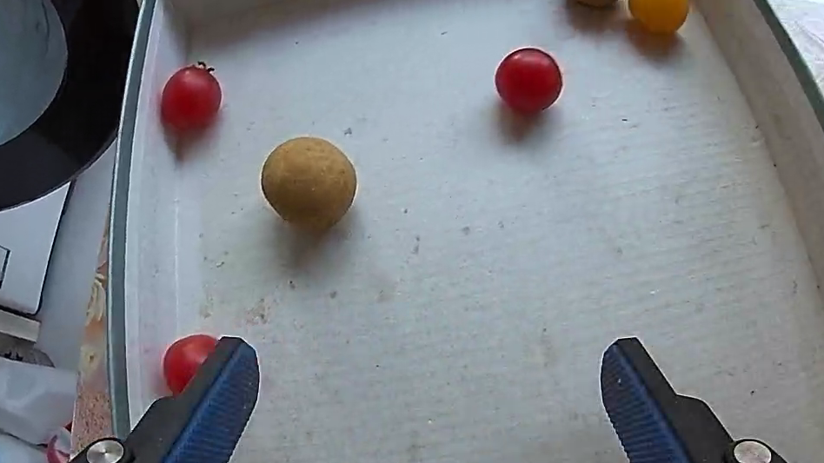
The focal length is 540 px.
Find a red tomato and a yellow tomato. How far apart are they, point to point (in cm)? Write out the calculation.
Red tomato: pixel (527, 76), depth ≈ 15.3 cm
Yellow tomato: pixel (657, 1), depth ≈ 16.0 cm
Gap in the image plane ≈ 5.7 cm
Depth gap = 16.0 − 15.3 = 0.7 cm
Total distance = √(gap in the image plane² + depth gap²) = √(5.7² + 0.7²) = 5.7 cm
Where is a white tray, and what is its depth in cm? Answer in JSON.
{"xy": [681, 208], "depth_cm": 15.0}
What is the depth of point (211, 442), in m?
0.086
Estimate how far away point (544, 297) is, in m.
0.145
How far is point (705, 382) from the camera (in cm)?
13.0
